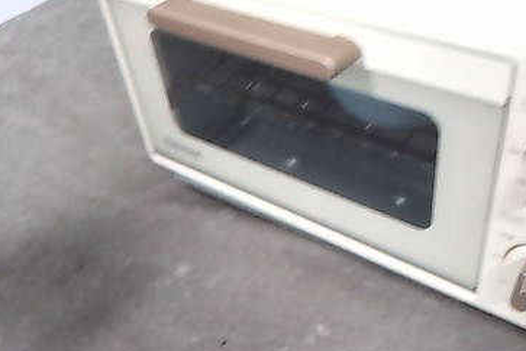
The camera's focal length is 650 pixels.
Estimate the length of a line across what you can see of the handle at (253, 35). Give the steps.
True size ~ 2.3 cm
Edges: (248, 57), (258, 19)
Apparent size = sqrt((258 - 248)**2 + (57 - 19)**2) = 39 px
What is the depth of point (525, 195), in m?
0.333
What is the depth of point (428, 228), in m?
0.402
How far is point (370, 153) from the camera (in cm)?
39.1
